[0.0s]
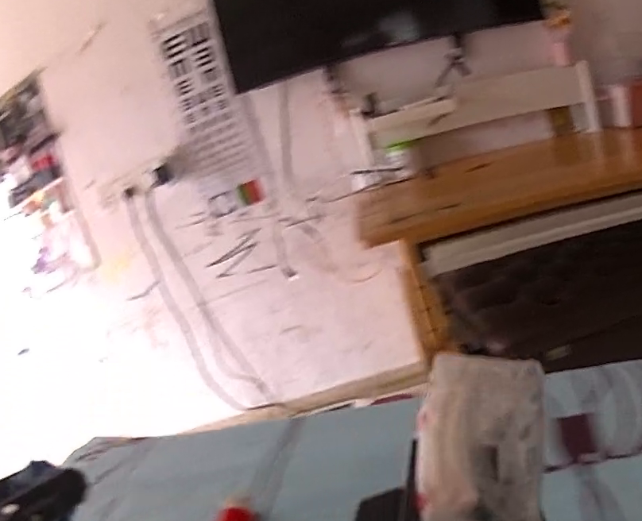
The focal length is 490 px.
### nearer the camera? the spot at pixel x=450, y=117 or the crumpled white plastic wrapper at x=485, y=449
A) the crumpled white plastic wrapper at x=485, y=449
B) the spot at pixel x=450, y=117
A

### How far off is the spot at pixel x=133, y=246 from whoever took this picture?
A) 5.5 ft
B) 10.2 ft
A

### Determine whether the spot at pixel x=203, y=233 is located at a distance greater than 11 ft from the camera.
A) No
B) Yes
A

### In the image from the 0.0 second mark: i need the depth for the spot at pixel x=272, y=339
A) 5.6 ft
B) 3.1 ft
A

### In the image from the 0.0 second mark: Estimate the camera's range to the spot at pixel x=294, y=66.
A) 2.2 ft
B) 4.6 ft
B

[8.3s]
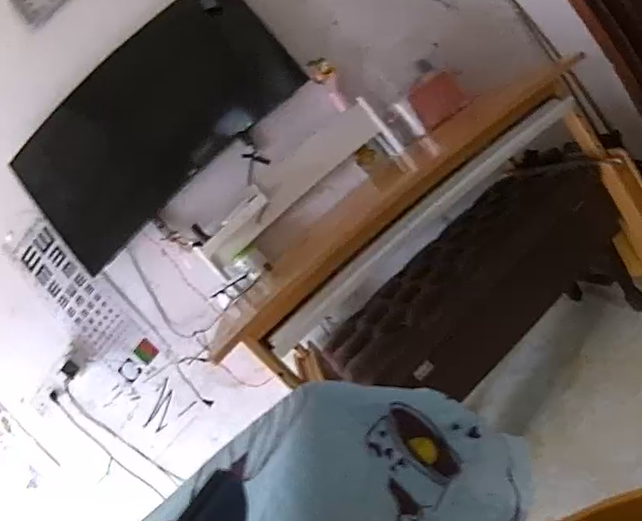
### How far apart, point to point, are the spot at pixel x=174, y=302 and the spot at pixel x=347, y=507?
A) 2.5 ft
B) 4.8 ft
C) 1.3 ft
B

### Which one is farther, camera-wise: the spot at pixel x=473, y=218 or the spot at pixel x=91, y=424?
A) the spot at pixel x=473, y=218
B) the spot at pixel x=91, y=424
B

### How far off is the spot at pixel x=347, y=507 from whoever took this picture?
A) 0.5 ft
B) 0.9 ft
B

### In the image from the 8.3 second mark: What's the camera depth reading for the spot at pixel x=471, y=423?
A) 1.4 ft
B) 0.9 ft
A

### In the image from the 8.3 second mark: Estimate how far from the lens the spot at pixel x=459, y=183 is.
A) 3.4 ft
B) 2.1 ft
A

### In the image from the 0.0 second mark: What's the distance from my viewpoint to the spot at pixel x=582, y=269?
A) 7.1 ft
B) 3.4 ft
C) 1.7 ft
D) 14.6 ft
B

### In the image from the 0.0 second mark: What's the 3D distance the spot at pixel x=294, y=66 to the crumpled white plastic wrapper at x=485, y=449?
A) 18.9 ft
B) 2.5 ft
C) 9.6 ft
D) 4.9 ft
D

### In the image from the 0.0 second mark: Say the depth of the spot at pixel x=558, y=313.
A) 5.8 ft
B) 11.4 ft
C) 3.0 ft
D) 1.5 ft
C

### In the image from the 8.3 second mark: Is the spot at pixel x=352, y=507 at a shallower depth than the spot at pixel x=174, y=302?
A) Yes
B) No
A

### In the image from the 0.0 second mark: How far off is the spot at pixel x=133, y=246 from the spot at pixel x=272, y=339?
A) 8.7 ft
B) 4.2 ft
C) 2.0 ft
C

